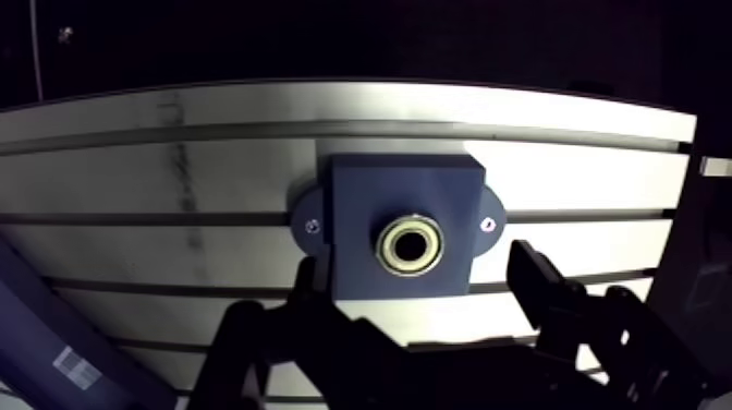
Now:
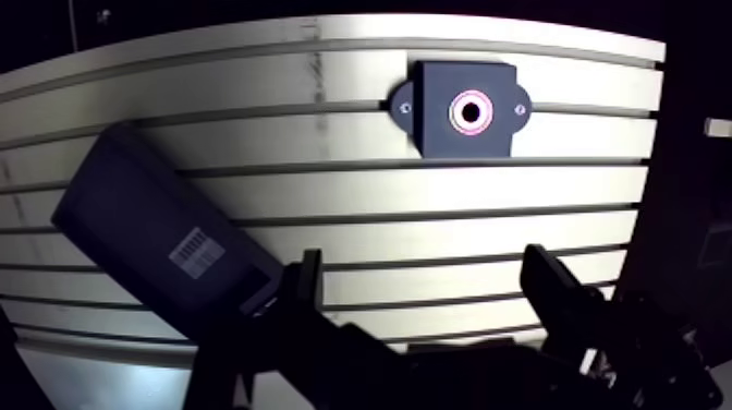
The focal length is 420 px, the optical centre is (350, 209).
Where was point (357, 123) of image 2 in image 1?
[246, 241]
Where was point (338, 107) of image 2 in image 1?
[216, 219]
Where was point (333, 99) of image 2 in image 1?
[208, 209]
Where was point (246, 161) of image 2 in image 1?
[112, 278]
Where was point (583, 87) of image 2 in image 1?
[579, 185]
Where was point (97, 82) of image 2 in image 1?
out of view
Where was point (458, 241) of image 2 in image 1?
hidden
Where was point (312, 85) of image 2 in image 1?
[177, 189]
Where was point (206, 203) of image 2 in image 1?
[76, 319]
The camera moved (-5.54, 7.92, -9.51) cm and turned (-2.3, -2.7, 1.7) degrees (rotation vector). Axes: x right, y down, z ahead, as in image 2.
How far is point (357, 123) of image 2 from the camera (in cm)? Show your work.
In image 1: (246, 241)
Lens distortion: small
Corrected for the turn = (246, 241) rotated by (2.3, 2.7, -1.7) degrees = (268, 227)
Parallax in y = 227 - 123 = 104 px
Pixels from centre = 227 - 209 = 18 px
Depth = (focal length * move down - pixels from centre * move ahead) / parallax = (420 * 7.92 - 18 * (-9.51)) / 104 = (3326.4 - (-171.18)) / 104 = 3497.58 / 104 = 33.6 cm
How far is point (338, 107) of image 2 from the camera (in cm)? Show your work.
In image 1: (216, 219)
Lens distortion: small
Corrected for the turn = (216, 219) rotated by (2.3, 2.7, -1.7) degrees = (238, 206)
Parallax in x = 238 - 338 = -100 px
Pixels from centre = 238 - 350 = -112 px
Depth = (focal length * move right - pixels from centre * move ahead) / parallax = (420 * (-5.54) - (-112) * (-9.51)) / (-100) = (-2326.8 - 1065.12) / (-100) = -3391.92 / (-100) = 33.9 cm
